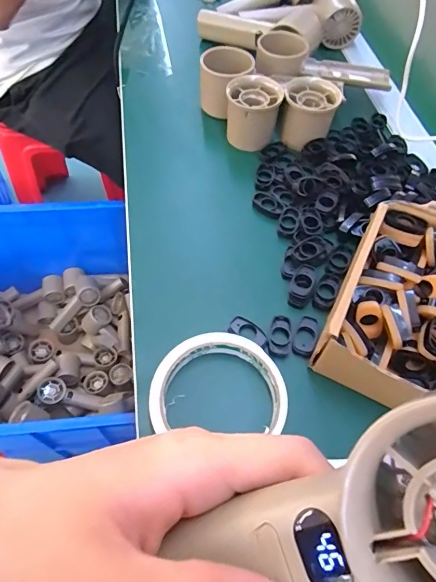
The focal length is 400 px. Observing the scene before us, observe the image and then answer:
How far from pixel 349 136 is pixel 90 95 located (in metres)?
0.536

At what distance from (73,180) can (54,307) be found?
0.521 metres

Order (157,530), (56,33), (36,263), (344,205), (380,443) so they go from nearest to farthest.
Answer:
(380,443)
(157,530)
(344,205)
(56,33)
(36,263)

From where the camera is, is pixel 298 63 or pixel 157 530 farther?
pixel 298 63

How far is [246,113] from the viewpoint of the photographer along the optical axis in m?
0.397

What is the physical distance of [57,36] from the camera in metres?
0.714

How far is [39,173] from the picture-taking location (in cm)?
128.6

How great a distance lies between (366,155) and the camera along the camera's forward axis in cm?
42.4

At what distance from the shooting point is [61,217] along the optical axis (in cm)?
88.3

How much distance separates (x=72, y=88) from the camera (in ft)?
2.435

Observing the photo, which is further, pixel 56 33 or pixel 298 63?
pixel 56 33

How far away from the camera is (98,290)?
0.954 m

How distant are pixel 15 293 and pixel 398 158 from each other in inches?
37.34

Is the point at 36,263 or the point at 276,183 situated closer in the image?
the point at 276,183

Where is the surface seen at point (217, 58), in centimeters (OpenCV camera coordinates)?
(-0.1, -25.1, 43.4)

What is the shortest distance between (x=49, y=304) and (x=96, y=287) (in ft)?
0.524

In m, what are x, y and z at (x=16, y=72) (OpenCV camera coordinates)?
(-0.357, -0.386, 0.709)

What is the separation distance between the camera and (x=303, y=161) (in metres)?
0.413

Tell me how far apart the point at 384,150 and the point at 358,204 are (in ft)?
0.285

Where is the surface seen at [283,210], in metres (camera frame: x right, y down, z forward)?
(0.061, -0.075, 0.375)

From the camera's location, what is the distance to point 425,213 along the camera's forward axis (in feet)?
1.030

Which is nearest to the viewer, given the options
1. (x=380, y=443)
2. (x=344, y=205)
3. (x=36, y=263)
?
(x=380, y=443)

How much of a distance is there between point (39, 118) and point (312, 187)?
1.916 ft
